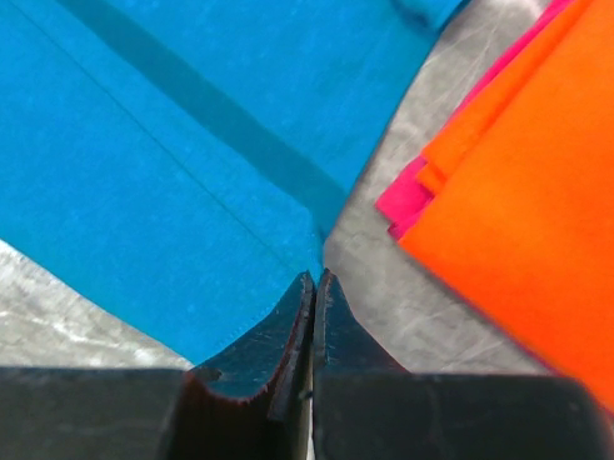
Q1. Where along the depth axis is the surface at (418,139), counting from the camera? Report lengths in cm. Tell me briefly.
A1. About 20.2 centimetres from the camera.

Q2. Depth reading at the surface at (90,210)? Report lengths in cm. Answer in a sentence.
A2. It's 19.8 centimetres away.

Q3. Tell me the distance from the camera to the surface at (284,266). Report lengths in cm. Tell me briefly.
A3. Depth: 19.6 centimetres.

Q4. How far off is the surface at (362,101) from whoever took this picture? Report lengths in cm. Tell me briefly.
A4. 19.8 centimetres or so.

Q5. From where this photo was taken, how far away is the surface at (407,443)? Report lengths in cm. Answer in a sentence.
A5. That's 3.1 centimetres.

Q6. How far do you reckon the surface at (15,200) is from the surface at (597,50)? Report lengths in cm. Tell me briefly.
A6. Best guess: 22.2 centimetres.

Q7. Distance between the surface at (407,443) and the surface at (418,139) please
Report lengths in cm. Tell me briefly.
A7. Somewhere around 18.4 centimetres.

Q8. How far away from the viewer does the surface at (15,200) sit? Report lengths in cm. Tell me briefly.
A8. 19.8 centimetres, roughly.

